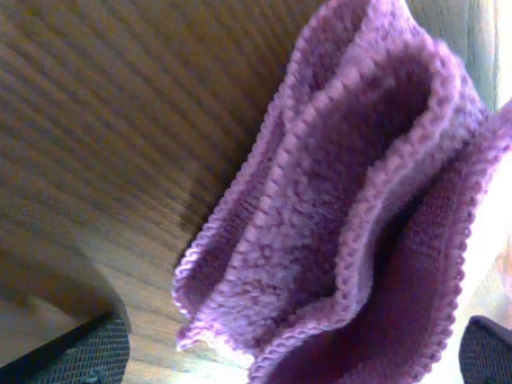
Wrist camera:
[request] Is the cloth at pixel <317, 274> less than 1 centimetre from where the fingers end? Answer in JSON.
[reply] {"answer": false}
